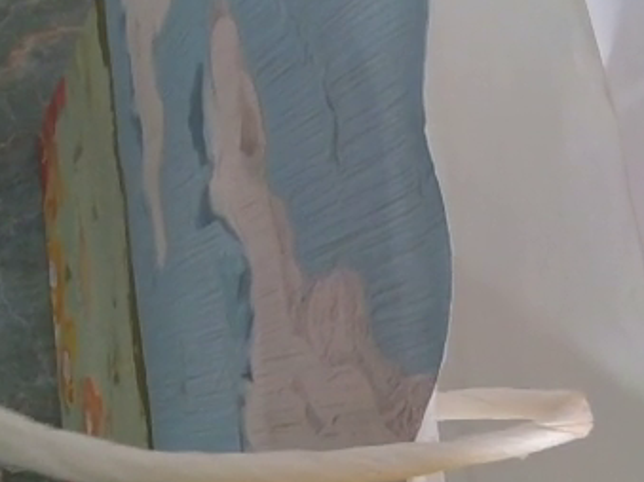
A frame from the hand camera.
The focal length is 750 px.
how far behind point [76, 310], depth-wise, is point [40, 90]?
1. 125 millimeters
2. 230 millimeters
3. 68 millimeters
3
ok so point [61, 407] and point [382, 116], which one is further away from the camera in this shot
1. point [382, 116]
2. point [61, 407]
2
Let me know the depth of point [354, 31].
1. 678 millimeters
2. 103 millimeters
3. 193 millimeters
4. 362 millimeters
2
